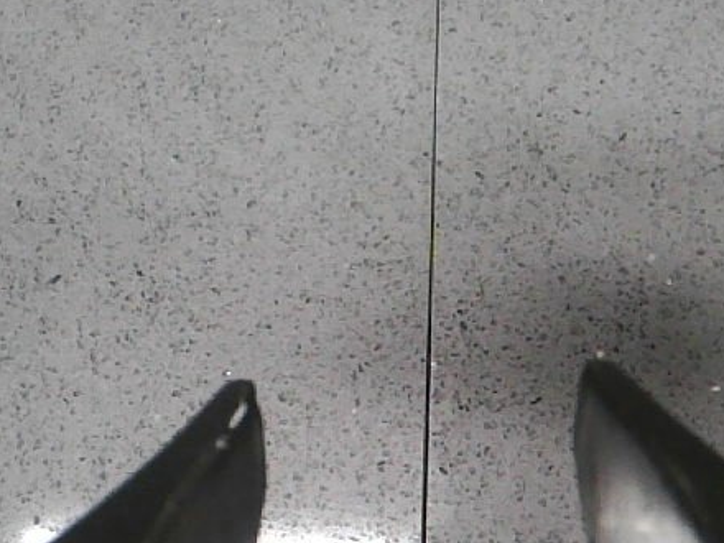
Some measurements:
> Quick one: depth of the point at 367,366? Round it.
33 cm
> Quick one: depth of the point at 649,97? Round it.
33 cm
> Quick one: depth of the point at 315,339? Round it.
33 cm
